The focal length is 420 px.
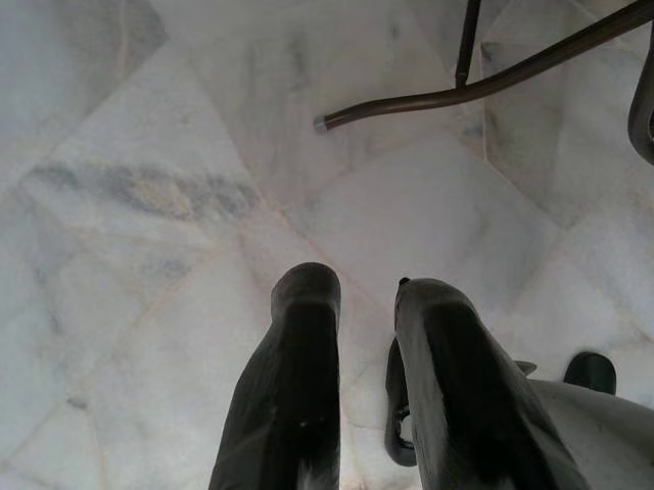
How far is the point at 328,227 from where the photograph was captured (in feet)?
2.125

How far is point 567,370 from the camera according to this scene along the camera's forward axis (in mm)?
608

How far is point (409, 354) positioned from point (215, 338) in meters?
0.589

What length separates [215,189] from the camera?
66.1 cm

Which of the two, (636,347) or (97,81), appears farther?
(97,81)

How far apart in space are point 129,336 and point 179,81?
1.383 feet

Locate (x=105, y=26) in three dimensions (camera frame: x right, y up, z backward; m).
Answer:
(-0.388, 0.381, -0.720)

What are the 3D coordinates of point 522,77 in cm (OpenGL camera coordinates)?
(21.3, 18.3, -45.2)

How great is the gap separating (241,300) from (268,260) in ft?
0.239

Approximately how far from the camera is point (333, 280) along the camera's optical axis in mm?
99

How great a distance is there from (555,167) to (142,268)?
66.6 cm

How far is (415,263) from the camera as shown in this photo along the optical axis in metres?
0.637

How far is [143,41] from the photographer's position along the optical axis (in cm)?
70.7

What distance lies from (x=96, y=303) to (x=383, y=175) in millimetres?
492

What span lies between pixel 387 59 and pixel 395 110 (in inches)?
6.42

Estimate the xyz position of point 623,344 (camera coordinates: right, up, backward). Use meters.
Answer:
(0.437, -0.149, -0.609)

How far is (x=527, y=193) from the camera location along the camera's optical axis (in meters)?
0.644

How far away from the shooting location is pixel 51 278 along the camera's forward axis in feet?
2.145

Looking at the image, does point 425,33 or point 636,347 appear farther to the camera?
point 425,33

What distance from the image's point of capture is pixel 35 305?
0.650 m
